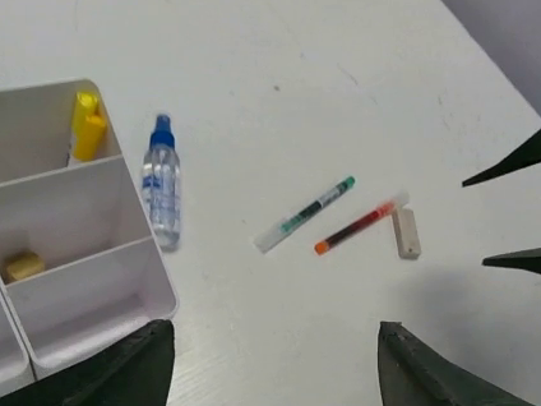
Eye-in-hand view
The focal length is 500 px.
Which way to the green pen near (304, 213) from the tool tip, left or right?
Right.
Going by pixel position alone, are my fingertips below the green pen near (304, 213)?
Yes.
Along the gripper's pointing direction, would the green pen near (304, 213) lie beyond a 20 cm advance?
Yes.
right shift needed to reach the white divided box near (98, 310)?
No.
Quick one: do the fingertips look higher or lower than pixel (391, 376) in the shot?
Higher.
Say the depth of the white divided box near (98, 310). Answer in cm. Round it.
38 cm.
